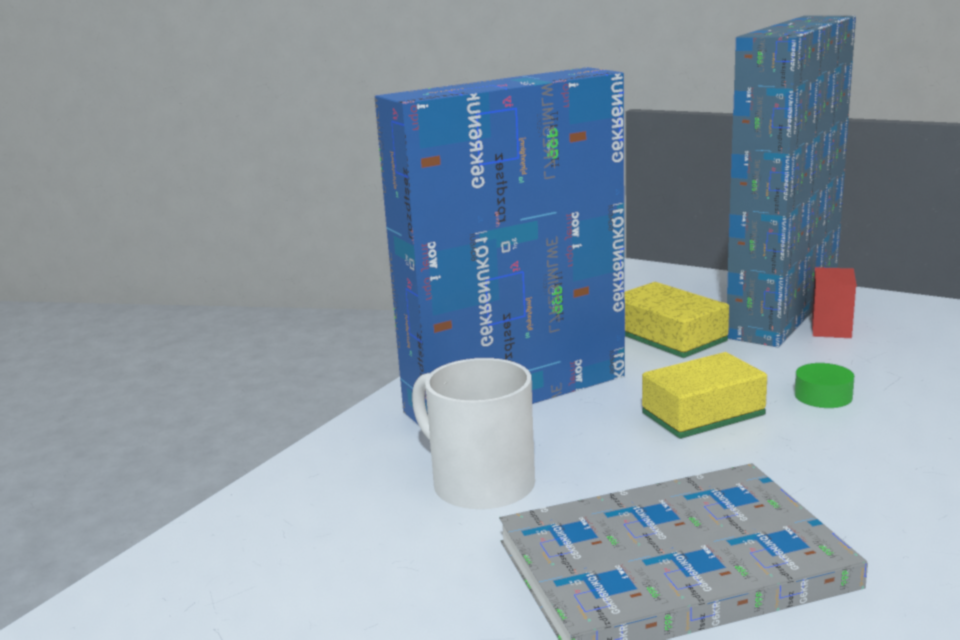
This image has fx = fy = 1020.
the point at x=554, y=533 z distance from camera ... 692 mm.
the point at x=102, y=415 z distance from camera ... 2927 mm.
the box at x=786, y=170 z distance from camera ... 953 mm.
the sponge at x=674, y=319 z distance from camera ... 1000 mm.
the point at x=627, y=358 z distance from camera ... 1013 mm.
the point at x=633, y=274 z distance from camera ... 1253 mm.
